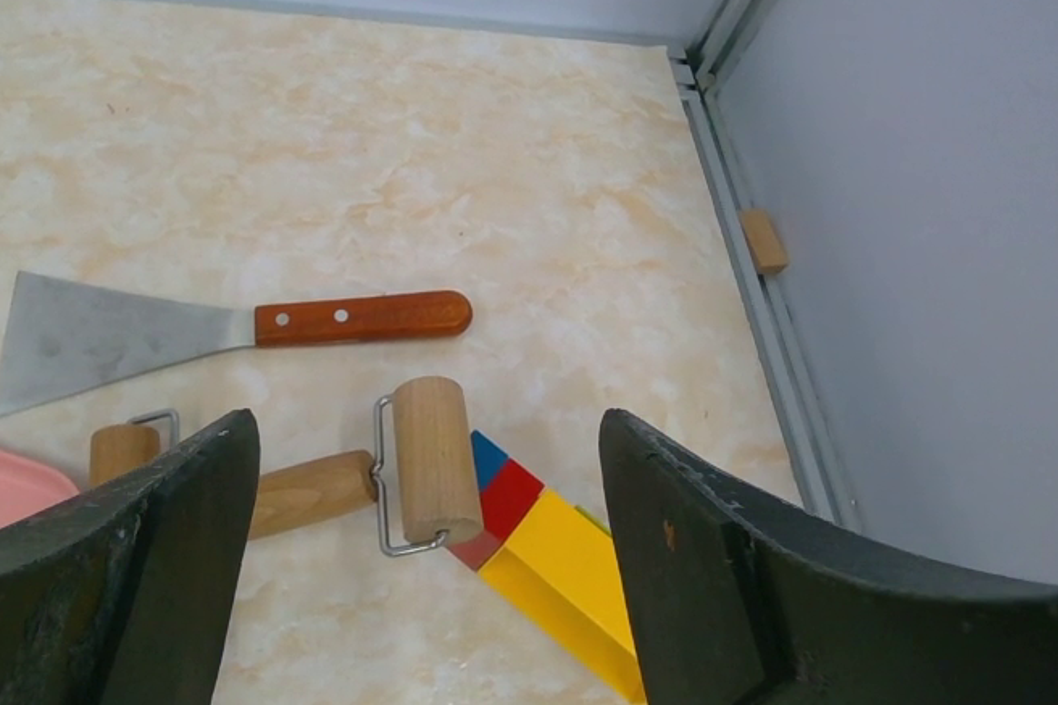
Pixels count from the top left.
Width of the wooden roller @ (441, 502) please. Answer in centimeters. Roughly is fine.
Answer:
It's about 3 centimeters across.
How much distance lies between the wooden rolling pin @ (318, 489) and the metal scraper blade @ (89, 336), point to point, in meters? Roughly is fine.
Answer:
0.17 meters or so.
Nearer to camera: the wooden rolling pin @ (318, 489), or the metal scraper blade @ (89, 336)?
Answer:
The wooden rolling pin is closer.
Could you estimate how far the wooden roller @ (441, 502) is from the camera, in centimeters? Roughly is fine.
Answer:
The camera is 25 centimeters from the wooden roller @ (441, 502).
